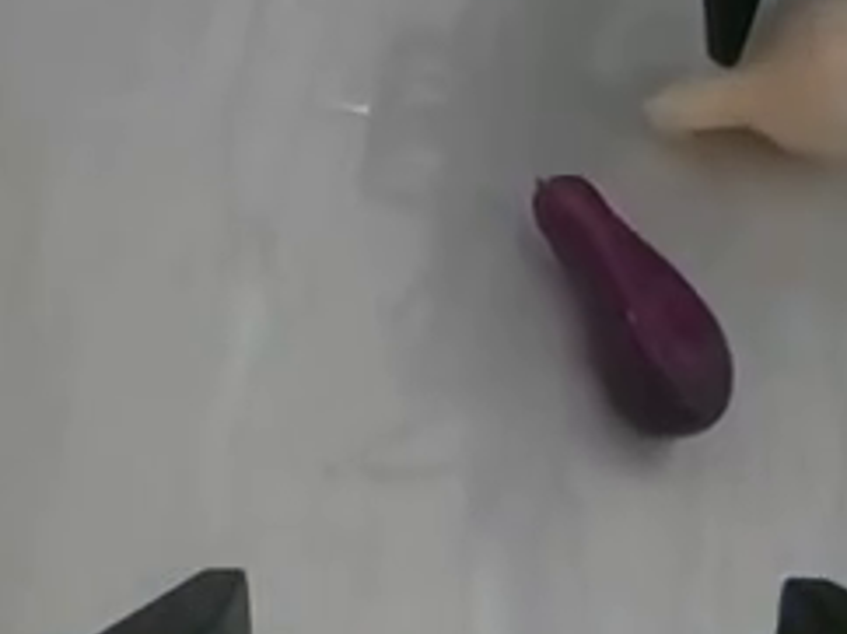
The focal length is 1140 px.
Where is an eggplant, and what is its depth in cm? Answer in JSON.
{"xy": [649, 324], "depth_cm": 22.3}
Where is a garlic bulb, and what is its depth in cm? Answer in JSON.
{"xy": [827, 85], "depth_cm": 25.3}
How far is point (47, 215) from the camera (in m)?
0.226
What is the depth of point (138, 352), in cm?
21.8
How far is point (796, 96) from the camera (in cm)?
25.5
